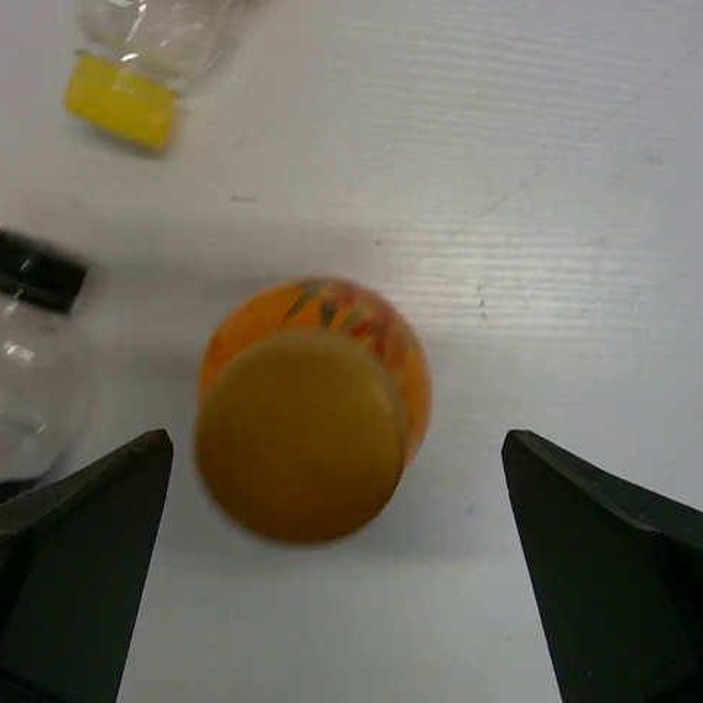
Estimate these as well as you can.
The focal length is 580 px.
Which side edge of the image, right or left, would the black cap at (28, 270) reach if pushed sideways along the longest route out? Right
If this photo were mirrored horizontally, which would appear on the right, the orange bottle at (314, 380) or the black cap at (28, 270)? The black cap
